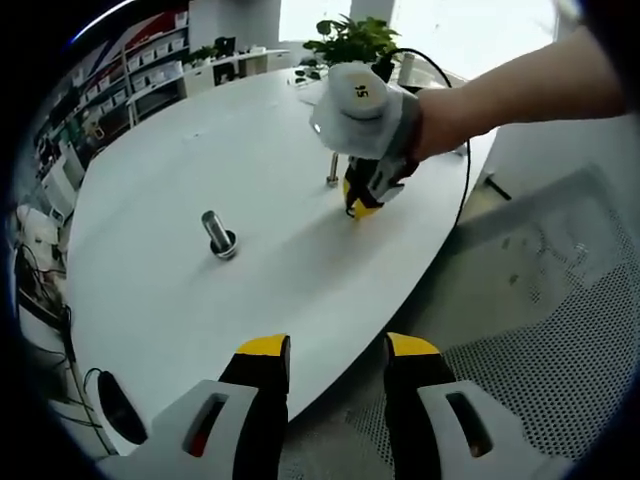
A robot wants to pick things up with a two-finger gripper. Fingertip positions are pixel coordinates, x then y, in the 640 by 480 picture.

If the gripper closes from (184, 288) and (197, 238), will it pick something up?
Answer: No

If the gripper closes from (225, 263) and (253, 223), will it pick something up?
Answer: No

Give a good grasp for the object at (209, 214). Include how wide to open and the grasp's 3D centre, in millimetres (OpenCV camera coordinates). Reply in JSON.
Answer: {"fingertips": [[207, 255], [225, 214]], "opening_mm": 59, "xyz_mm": [-135, -11, 218]}

